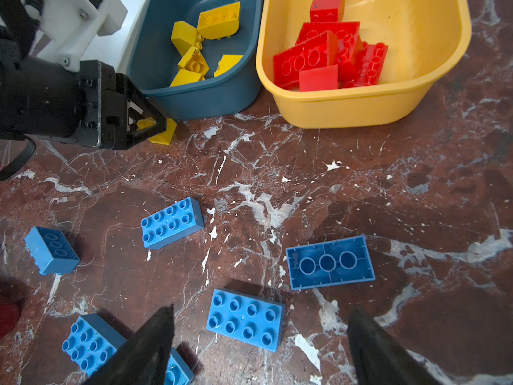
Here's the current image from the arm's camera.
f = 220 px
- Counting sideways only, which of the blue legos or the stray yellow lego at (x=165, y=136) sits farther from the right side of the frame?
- the blue legos
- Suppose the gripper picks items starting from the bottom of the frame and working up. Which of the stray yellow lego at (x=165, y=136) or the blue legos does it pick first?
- the blue legos
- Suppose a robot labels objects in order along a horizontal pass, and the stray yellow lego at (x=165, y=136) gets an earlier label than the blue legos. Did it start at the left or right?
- right
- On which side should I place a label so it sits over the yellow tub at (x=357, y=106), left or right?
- right
